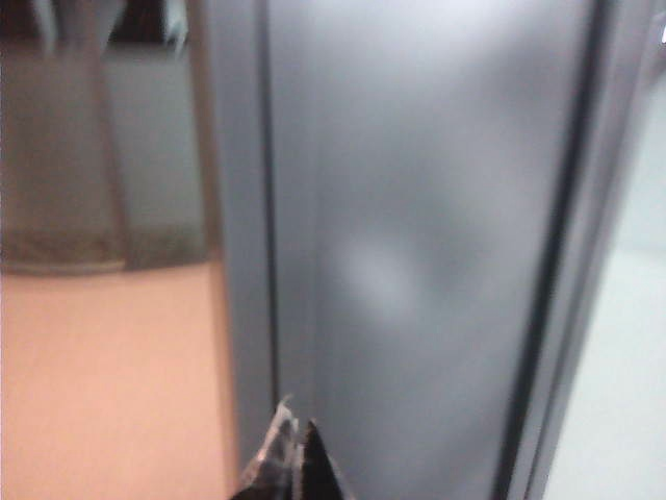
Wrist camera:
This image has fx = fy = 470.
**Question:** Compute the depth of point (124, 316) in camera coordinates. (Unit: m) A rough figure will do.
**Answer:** 2.03 metres.

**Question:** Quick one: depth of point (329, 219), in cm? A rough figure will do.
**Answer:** 28 centimetres.

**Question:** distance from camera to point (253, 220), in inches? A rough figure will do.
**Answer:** 10 inches.

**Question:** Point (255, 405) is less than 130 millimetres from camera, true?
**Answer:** No.

